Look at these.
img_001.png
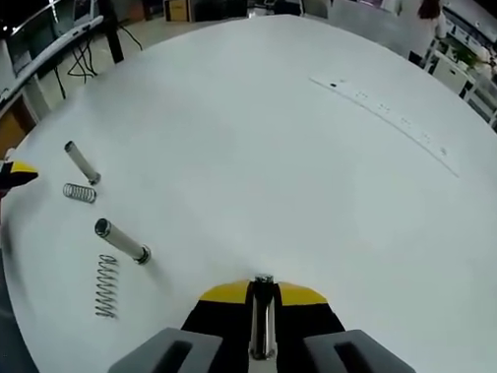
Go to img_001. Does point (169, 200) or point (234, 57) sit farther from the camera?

point (234, 57)

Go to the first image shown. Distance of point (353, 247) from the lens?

about 15.1 cm

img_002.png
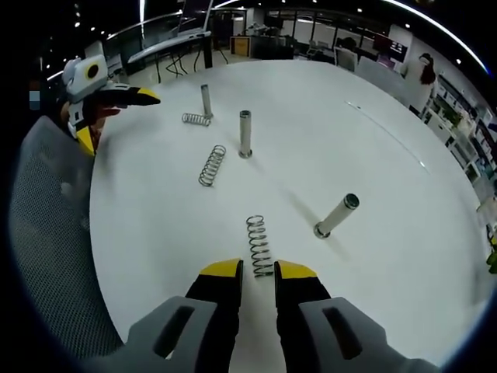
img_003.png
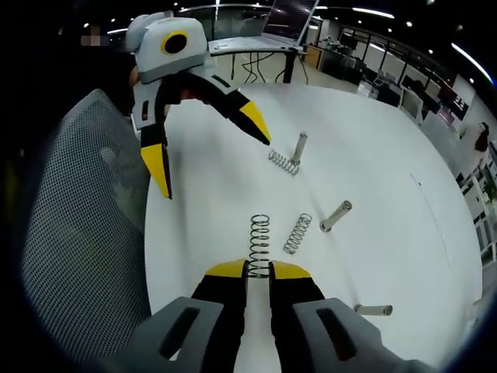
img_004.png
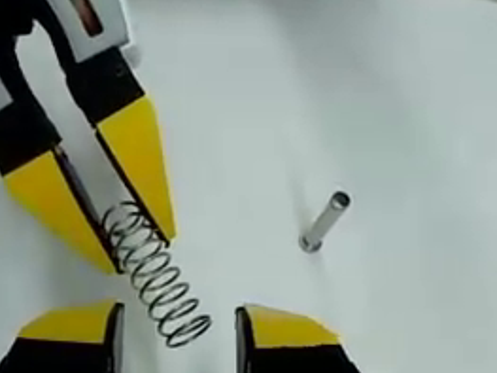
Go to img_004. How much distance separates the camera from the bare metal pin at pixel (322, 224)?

about 24.6 cm

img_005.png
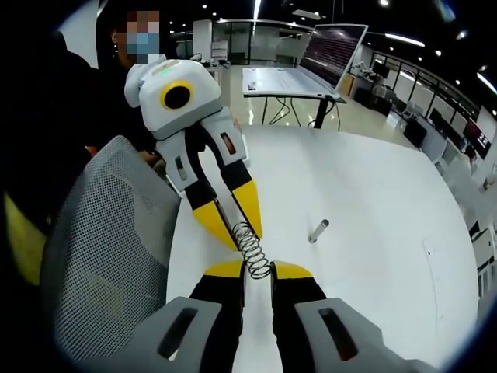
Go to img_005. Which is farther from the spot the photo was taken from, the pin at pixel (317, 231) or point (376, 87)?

point (376, 87)

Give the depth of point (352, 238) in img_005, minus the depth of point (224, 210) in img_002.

10.5 cm

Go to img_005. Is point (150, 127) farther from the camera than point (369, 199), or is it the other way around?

point (369, 199)

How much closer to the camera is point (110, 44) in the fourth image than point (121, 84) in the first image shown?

18.8 cm

